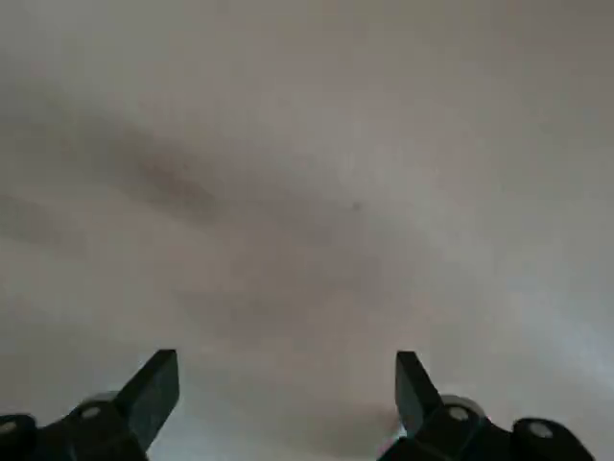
* **d(pixel (443, 284), pixel (424, 34)) (m):** 0.193
* **range pixel (126, 42) to pixel (111, 438) (m):** 0.178
* **distance from camera to pixel (220, 403) (m):** 0.288
